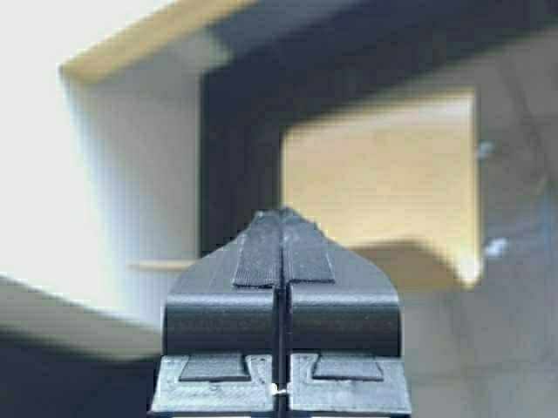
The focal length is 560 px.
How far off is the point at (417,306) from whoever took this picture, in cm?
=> 126.0cm
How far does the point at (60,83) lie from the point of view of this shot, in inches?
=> 45.3in
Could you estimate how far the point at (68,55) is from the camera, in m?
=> 1.150m
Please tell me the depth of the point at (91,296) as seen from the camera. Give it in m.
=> 1.090m
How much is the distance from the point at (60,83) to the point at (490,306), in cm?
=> 100.7cm
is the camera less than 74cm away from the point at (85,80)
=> No
